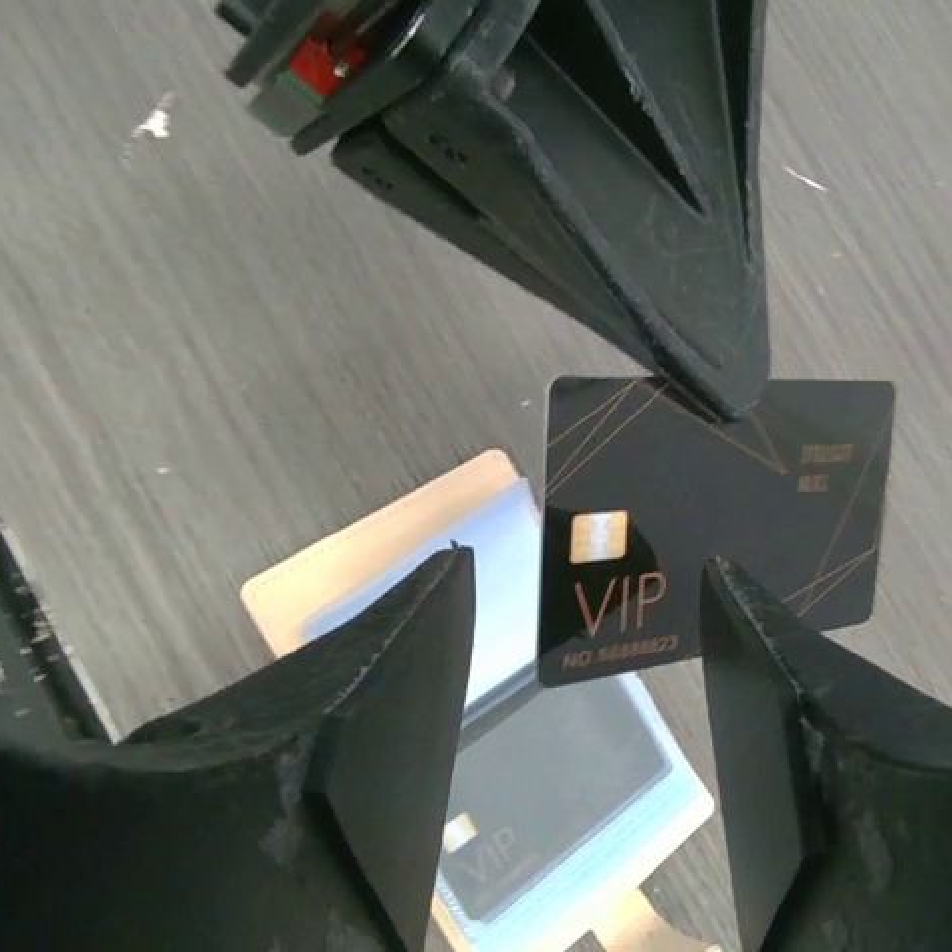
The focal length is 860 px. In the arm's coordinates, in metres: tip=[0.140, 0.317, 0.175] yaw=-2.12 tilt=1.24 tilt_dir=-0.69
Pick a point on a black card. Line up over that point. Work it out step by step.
Black card: pixel (675, 490)
Spot straight below the gripper: (578, 576)
Offset right in the image ≈ 0.015 m
Offset up in the image ≈ 0.015 m
Image right, in the arm's axes = (cos(yaw), sin(yaw)) = (cos(-2.12), sin(-2.12)) = (-0.522, -0.853)
Image up, in the arm's axes = (-sin(yaw), cos(yaw)) = (0.853, -0.522)
Move = offset right × image right + offset up × image up = 0.015 × (-0.522, -0.853) + 0.015 × (0.853, -0.522) = (0.005, -0.021) m
Target = tip + move = (0.140, 0.317) + (0.005, -0.021) = (0.145, 0.296) m
Distance to move = √(0.005² + (-0.021)²) = 0.022 m
Lined up before the move (within 0.02 m)? 0.022 ≥ 0.02, so no
